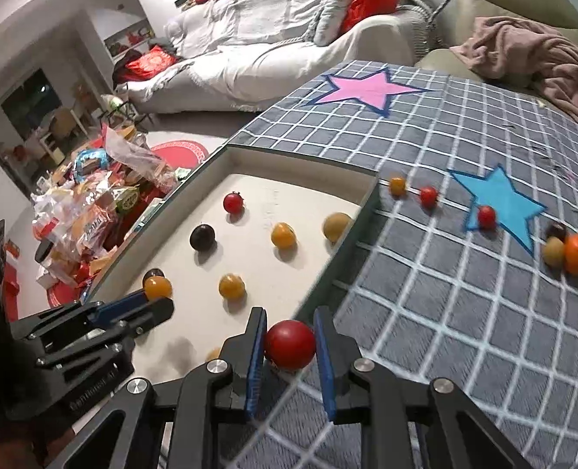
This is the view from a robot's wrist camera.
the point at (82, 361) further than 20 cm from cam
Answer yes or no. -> No.
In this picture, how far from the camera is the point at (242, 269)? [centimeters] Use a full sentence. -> The distance between the lens and the point at (242, 269) is 24.1 cm.
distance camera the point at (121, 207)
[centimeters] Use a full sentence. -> In camera coordinates, the point at (121, 207) has a depth of 57.4 cm.
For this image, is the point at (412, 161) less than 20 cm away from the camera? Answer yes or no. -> No.
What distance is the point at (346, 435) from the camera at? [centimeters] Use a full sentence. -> Along the camera's viewing axis, the point at (346, 435) is 13.9 cm out.
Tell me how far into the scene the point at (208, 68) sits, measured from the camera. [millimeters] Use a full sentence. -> From the lens, the point at (208, 68) is about 1363 mm away.
